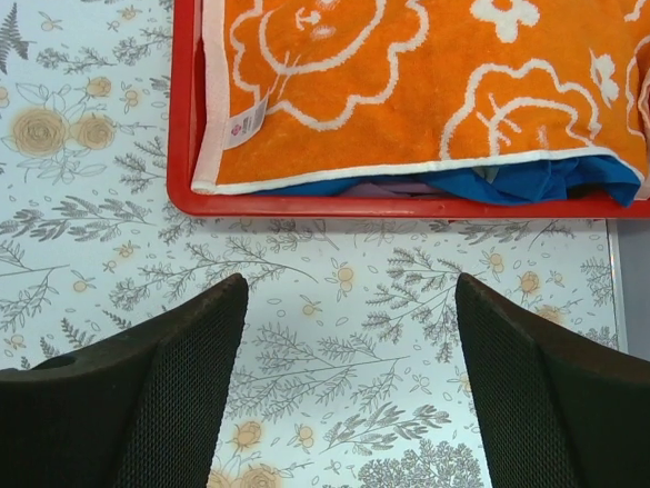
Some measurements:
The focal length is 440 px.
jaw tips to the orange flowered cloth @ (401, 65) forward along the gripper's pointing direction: 18.8 cm
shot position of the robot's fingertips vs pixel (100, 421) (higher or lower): Higher
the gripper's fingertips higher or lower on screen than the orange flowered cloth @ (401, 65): Lower
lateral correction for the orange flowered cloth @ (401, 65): Right
